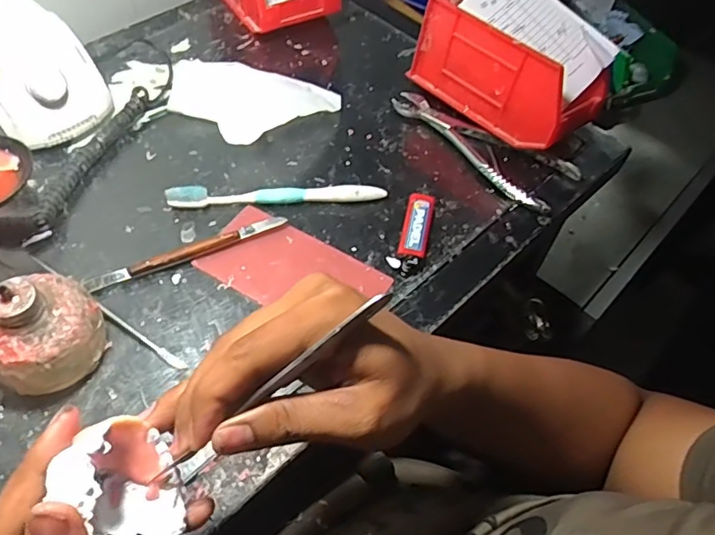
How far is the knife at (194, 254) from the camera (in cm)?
44.6
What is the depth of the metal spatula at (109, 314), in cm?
41.5
